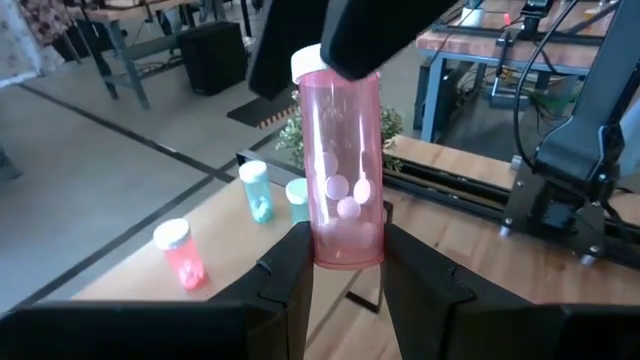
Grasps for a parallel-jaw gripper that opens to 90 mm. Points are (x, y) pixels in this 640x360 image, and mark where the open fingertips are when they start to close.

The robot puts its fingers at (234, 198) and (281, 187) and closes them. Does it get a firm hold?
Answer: Yes

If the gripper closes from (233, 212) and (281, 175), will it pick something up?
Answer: Yes

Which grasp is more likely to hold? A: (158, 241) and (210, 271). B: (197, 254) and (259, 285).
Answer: A

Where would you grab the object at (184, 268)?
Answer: [[153, 270], [210, 241]]

